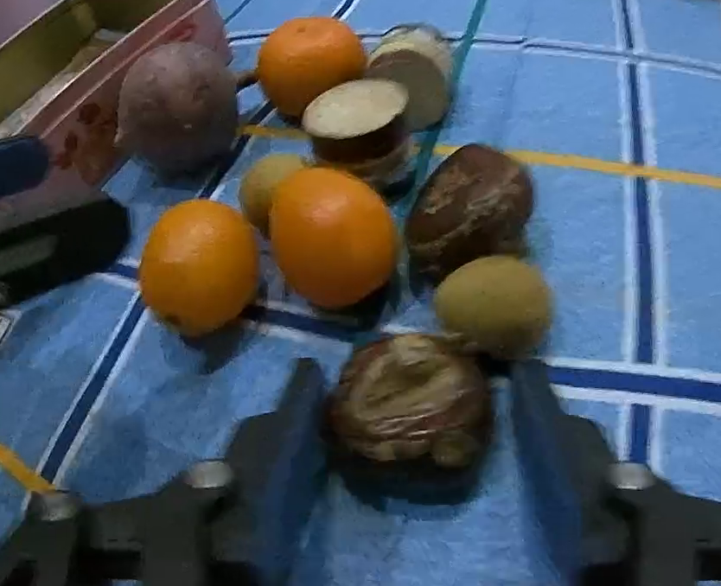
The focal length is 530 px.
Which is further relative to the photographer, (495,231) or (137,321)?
(137,321)

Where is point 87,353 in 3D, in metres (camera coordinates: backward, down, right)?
(-0.160, 0.022, -0.091)

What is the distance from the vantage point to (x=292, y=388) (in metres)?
0.110

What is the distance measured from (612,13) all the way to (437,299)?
20.0 cm

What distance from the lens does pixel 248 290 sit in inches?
5.90

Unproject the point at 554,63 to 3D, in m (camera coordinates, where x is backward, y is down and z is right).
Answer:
(-0.202, -0.098, 0.083)

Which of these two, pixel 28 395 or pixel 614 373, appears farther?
pixel 28 395

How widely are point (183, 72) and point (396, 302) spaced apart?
111mm

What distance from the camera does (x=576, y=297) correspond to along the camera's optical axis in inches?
5.38

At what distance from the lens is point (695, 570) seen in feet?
0.173

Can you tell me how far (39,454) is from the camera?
139 mm

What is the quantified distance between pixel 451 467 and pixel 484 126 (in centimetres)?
12.9

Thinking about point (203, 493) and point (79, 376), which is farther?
point (79, 376)

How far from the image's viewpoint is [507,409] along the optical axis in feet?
0.407

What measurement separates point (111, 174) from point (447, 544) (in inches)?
8.06

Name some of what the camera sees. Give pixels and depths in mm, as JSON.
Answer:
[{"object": "wrinkled brown-and-cream lumpy fruit", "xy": [409, 402], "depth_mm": 109}]

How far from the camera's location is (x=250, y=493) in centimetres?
7.9

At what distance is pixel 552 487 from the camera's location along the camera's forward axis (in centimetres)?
8.2
